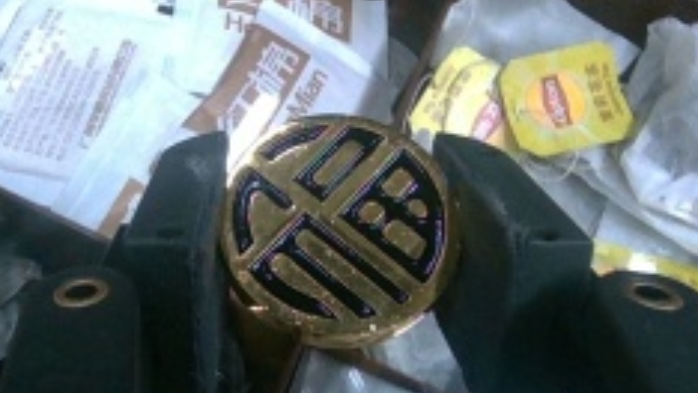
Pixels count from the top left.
Seen from the camera, which is farther off, the round gold-and-black patterned disc near <338, 227> or the point at <123, 311>?
round gold-and-black patterned disc near <338, 227>
How far apart, point to point, are the point at <37, 233> and the round gold-and-black patterned disc near <338, 227> in m? Roughly is fine. Number only.
0.08
Estimate the distance between the camera and the point at <341, 376>. (in m) Roughly is fine. Number only.
0.13
Depth reading at the point at <583, 99> in m? Roughly is fine. Number only.
0.18
If I drew a straight line from the point at <583, 99> to the point at <40, 355>, how long would it be in m? Roughly is fine. Number only.
0.16
